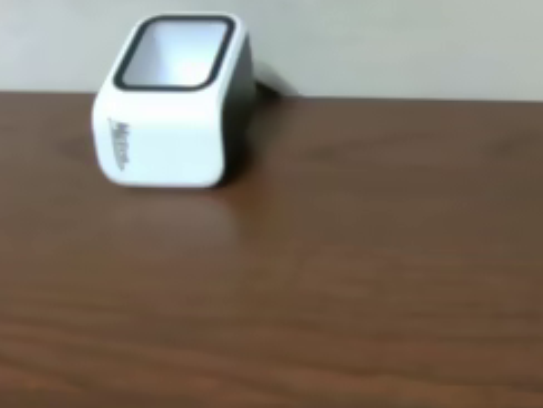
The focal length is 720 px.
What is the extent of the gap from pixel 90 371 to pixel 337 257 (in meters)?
0.141

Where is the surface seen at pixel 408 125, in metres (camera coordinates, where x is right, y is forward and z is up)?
(0.108, 0.557, 0.061)

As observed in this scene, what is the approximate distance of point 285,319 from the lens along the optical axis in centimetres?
38.0

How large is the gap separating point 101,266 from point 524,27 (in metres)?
0.349

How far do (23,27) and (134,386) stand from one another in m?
0.415

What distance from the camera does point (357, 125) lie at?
1.862ft

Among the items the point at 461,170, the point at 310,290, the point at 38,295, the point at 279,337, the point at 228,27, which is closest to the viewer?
the point at 279,337

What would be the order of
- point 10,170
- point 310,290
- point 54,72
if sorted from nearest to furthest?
point 310,290 < point 10,170 < point 54,72

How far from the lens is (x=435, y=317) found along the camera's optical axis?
1.191 ft

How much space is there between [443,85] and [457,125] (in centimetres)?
5.0

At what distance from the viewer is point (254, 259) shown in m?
0.430

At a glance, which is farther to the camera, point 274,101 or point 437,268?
point 274,101

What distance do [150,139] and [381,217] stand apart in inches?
6.22

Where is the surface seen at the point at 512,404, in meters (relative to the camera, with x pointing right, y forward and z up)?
(0.106, 0.305, -0.089)

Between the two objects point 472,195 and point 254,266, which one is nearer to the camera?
point 254,266

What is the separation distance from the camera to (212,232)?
0.460 meters

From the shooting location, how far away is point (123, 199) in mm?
509

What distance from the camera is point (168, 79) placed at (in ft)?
1.680

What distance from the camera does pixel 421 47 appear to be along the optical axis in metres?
0.569

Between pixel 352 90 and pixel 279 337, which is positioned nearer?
pixel 279 337

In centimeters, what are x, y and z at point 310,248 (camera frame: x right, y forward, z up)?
(2.5, 43.1, -2.6)

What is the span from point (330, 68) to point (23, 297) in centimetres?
29.9

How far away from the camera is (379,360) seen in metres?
0.343
